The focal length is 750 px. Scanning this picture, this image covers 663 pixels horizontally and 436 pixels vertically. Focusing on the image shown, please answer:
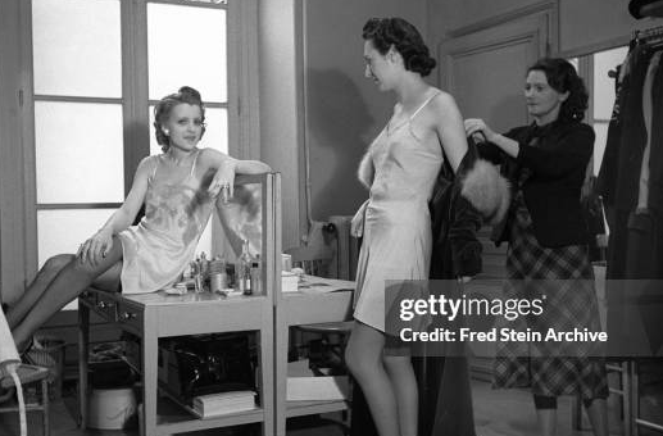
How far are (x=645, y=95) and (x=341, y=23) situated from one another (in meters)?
2.48

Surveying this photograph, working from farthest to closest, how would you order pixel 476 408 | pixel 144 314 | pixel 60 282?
1. pixel 476 408
2. pixel 60 282
3. pixel 144 314

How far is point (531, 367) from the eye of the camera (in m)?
2.89

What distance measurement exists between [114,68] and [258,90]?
905 mm

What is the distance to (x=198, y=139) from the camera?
3.32 meters

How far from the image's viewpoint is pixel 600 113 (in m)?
3.69

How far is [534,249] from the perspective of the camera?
110 inches

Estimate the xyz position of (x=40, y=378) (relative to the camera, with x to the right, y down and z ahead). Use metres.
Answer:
(-1.07, 0.59, 2.74)

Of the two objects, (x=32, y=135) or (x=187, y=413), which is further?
(x=32, y=135)

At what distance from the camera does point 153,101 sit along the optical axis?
15.2ft

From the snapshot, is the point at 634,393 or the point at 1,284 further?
the point at 1,284

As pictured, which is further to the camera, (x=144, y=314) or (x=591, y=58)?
(x=591, y=58)

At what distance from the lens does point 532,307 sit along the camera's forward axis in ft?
9.40

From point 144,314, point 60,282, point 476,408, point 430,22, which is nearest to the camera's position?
point 144,314

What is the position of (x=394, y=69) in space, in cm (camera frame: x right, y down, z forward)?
(22, -51, 263)

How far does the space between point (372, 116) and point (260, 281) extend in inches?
104

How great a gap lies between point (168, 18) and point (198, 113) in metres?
1.72

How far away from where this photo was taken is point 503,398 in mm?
3935

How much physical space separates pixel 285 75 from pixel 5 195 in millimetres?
1864

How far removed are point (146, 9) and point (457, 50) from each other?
1.96 meters

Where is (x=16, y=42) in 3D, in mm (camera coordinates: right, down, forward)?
(-1792, -994, 4252)

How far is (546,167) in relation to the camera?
2.64 m

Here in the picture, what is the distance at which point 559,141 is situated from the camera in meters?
2.73
